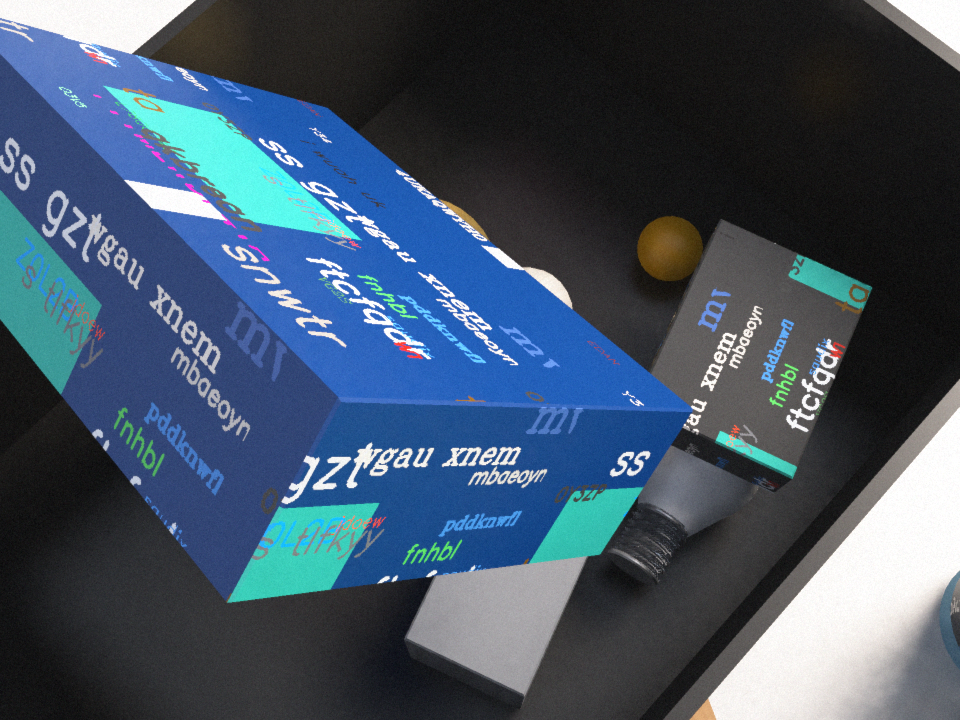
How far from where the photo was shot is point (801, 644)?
22.91 inches

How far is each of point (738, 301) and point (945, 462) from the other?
0.484ft

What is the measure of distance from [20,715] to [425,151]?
33.1cm

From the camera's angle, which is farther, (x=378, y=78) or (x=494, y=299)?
(x=378, y=78)

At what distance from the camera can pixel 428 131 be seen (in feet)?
2.172

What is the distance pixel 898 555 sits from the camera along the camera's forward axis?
59.5cm

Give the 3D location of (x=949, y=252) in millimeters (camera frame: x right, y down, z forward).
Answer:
(201, -46, 570)

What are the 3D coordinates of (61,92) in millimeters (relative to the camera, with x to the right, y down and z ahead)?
(-118, -75, 375)

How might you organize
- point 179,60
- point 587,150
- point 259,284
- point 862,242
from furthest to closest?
point 587,150
point 862,242
point 179,60
point 259,284

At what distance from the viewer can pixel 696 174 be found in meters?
0.654

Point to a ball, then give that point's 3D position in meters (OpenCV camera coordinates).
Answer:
(669, 248), at (0.087, -0.051, 0.609)

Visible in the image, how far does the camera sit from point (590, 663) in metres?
0.576

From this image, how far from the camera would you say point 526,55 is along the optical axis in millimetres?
677

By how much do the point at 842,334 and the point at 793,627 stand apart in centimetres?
13.7

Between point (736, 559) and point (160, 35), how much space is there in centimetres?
32.7

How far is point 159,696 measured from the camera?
22.47 inches

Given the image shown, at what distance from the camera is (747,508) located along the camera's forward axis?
0.598 meters
